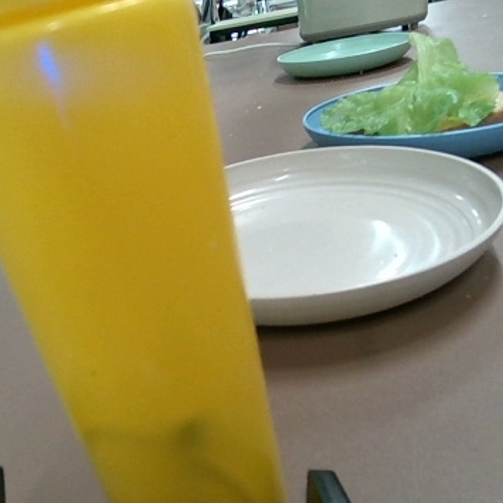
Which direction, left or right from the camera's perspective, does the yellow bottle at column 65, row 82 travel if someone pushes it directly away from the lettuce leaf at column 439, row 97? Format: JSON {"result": "left"}
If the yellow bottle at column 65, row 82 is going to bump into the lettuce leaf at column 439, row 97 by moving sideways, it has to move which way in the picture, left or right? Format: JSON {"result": "right"}
